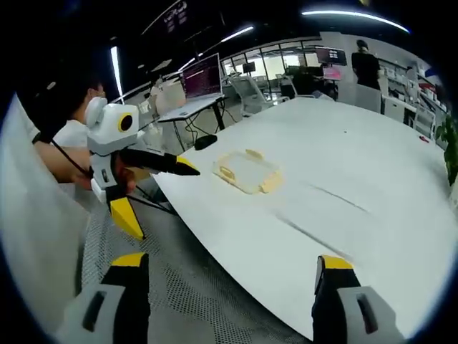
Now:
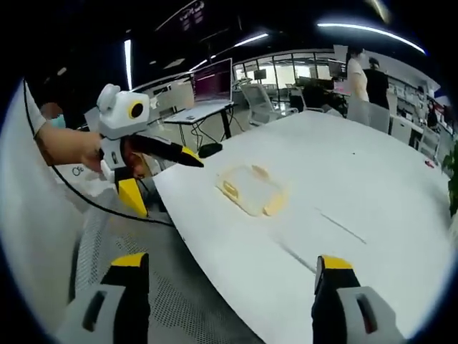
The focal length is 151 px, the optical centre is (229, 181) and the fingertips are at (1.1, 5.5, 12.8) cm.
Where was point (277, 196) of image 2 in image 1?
[272, 175]
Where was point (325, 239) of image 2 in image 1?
[323, 211]
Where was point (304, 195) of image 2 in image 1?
[299, 172]
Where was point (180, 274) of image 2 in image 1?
[187, 257]
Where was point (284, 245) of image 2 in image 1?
[282, 217]
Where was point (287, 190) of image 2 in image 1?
[282, 170]
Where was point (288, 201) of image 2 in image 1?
[283, 178]
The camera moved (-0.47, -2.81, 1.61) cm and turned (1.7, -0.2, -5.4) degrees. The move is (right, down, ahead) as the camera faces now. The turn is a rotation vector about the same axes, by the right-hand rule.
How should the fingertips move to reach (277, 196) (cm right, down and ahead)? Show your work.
In image 1: (272, 175)
Lens distortion: too large to triangulate
Depth ≈ 32.7 cm
Right of the camera ≈ 10.7 cm
Down from the camera ≈ 3.4 cm
From the fingertips = (right, down, depth) - fingertips = (10.7, 3.4, 32.7) - (1.1, 5.5, 12.8) = (9.6, -2.1, 19.9) cm
Between the fingers? no
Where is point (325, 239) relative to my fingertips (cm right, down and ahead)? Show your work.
In image 1: (323, 211)
Lens distortion: too large to triangulate
Depth ≈ 21.6 cm
Right of the camera ≈ 17.0 cm
Down from the camera ≈ 10.4 cm
From the fingertips = (right, down, depth) - fingertips = (17.0, 10.4, 21.6) - (1.1, 5.5, 12.8) = (15.9, 4.9, 8.8) cm
Between the fingers? no
